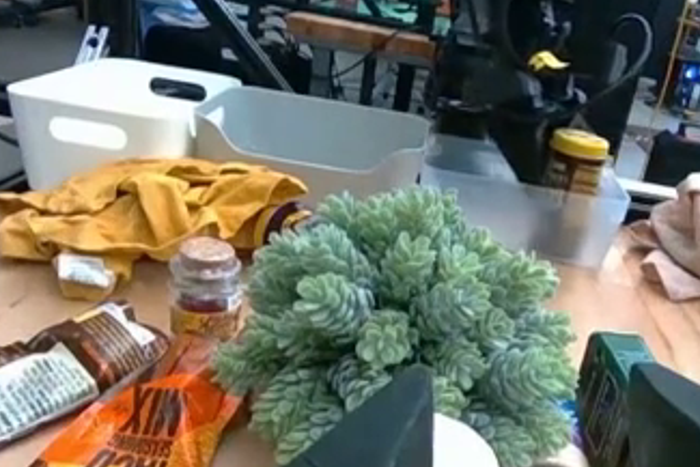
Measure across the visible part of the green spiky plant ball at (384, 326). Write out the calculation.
Real span: about 13.0 cm
Endpoints: (246, 320), (573, 336)
Span in pixels = sqrt((573 - 246)^2 + (336 - 320)^2) = 327 px
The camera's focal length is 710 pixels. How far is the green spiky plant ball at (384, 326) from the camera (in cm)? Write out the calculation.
Distance from the camera = focal length * real span / span in pixels = 710 * 13.0 / 327 = 28.2 cm
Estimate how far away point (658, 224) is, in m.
0.69
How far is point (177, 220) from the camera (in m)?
0.46
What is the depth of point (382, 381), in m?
0.24
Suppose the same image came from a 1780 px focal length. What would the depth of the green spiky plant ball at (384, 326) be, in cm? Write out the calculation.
Distance from the camera = focal length * real span / span in pixels = 1780 * 13.0 / 327 = 70.8 cm
